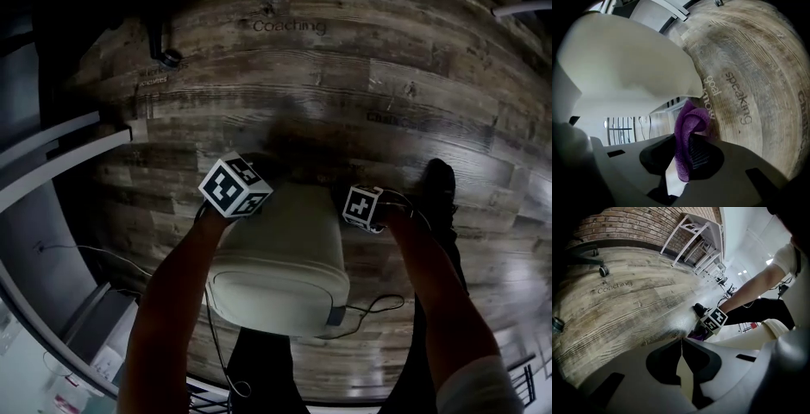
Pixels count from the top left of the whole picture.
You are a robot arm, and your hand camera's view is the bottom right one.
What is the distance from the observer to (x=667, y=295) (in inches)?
16.70

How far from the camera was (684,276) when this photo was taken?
2.647 ft

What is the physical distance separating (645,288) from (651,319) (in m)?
0.200

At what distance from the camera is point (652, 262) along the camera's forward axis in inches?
20.58

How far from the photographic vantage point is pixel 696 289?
2.736 feet

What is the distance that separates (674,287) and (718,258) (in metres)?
1.600

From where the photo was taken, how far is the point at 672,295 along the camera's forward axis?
1.510 feet

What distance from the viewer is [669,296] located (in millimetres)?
438

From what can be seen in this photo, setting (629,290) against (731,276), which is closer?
(629,290)

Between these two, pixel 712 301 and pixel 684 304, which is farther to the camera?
pixel 712 301

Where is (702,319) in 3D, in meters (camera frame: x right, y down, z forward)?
(0.084, 0.047, 0.236)

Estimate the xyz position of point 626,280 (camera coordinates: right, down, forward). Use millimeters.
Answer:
(-332, -167, 280)

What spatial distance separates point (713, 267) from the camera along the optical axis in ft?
7.952

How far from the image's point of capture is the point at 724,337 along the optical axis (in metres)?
0.733

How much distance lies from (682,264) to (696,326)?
121.4 cm

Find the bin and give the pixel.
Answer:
(765,337)

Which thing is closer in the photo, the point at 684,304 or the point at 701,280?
the point at 684,304

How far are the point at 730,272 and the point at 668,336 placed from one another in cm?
486.4
